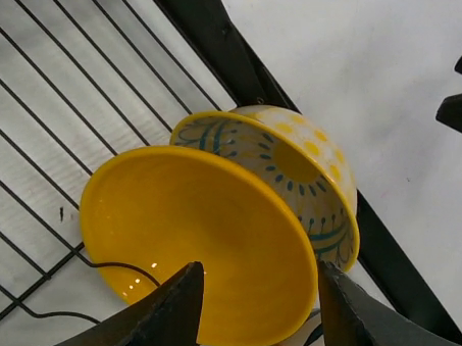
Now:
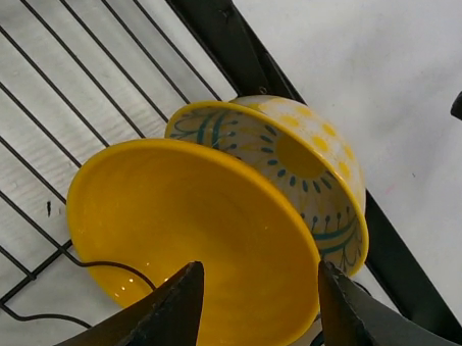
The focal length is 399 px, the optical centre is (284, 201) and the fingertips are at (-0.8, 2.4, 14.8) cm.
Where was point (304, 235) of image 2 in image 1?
[301, 236]
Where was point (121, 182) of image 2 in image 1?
[130, 188]
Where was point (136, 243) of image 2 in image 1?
[143, 244]
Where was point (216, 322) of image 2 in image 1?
[220, 318]
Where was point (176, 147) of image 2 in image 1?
[182, 153]
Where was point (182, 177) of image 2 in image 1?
[186, 181]
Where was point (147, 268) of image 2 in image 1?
[153, 269]
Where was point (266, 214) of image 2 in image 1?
[266, 217]
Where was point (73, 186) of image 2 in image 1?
[85, 192]
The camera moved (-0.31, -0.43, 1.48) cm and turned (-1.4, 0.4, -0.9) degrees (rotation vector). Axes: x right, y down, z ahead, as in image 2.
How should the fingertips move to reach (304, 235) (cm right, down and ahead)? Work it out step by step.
Match in image 1: (301, 236)
Lens distortion: small
Without the rotation = (301, 236) rotated by (1.4, -0.4, 0.9) degrees = (298, 226)
Parallax in y = 226 - 235 = -9 px, too small to triangulate
Estimated depth ~ 15.5 cm
Right of the camera = (x - centre x) * depth / focal length = (304 - 284) * 15.5 / 399 = 0.8 cm
Down from the camera = (y - centre y) * depth / focal length = (235 - 201) * 15.5 / 399 = 1.3 cm
From the fingertips = (right, down, depth) - fingertips = (0.8, 1.3, 15.5) - (-0.8, 2.4, 14.8) = (1.6, -1.1, 0.7) cm
Between the fingers? maybe
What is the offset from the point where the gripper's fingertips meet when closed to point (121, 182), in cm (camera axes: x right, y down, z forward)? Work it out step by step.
Match in image 1: (130, 188)
Lens distortion: small
Without the rotation = (130, 188) rotated by (1.4, -0.4, 0.9) degrees = (127, 176)
Parallax in x = 127 - 121 = 6 px, too small to triangulate
Estimated depth ~ 17.9 cm
Right of the camera = (x - centre x) * depth / focal length = (121 - 284) * 17.9 / 399 = -7.3 cm
Down from the camera = (y - centre y) * depth / focal length = (182 - 201) * 17.9 / 399 = -0.9 cm
From the fingertips = (right, down, depth) - fingertips = (-7.3, -0.9, 17.9) - (-0.8, 2.4, 14.8) = (-6.5, -3.3, 3.1) cm
Between the fingers? no
